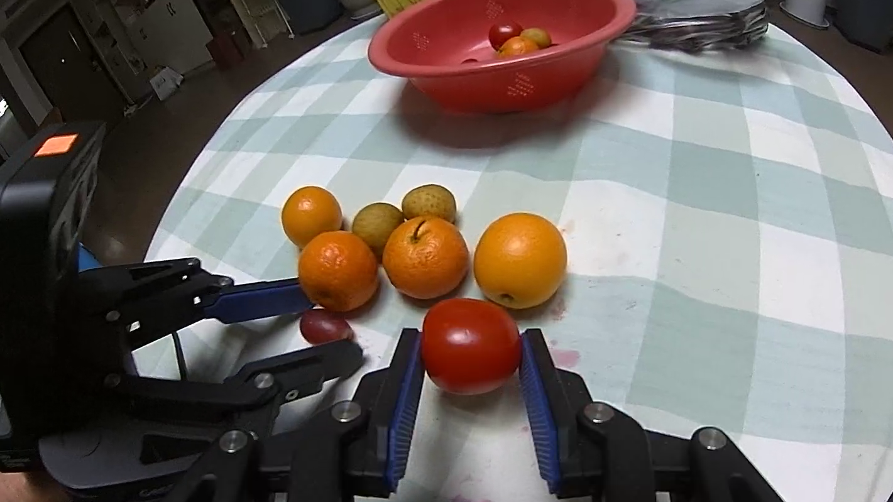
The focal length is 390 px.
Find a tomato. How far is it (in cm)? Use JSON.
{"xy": [471, 346], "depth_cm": 10.7}
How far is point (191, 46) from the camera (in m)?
2.521
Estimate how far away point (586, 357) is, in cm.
14.1
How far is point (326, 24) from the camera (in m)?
2.107
